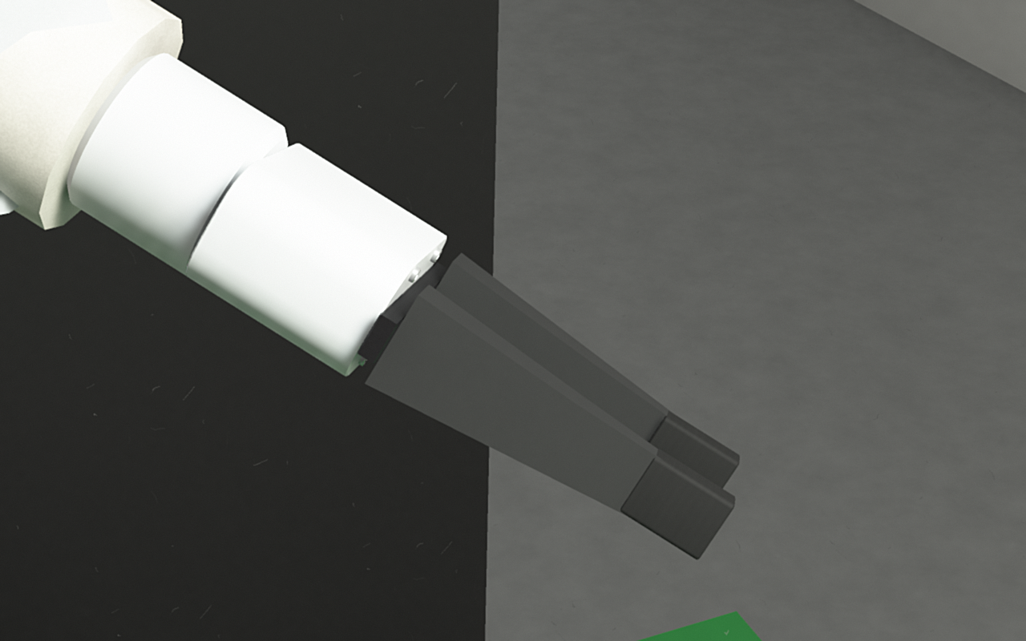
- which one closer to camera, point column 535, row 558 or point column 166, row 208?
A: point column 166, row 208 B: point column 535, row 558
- A
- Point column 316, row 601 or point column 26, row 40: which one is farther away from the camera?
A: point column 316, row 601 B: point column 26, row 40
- A
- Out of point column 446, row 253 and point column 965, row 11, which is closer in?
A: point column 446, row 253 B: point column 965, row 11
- A
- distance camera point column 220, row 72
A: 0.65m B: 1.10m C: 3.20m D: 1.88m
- B
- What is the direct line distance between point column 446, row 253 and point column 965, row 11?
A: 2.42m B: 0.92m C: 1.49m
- A
